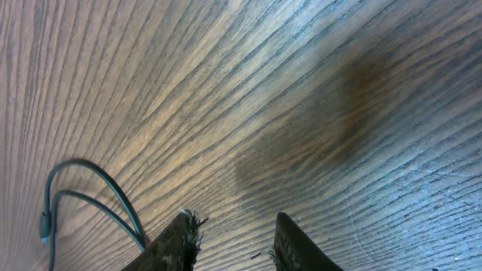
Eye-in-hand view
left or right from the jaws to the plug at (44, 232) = Left
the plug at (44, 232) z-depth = 26.6 centimeters
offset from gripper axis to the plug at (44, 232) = Left: 21.5 centimeters / down: 13.8 centimeters
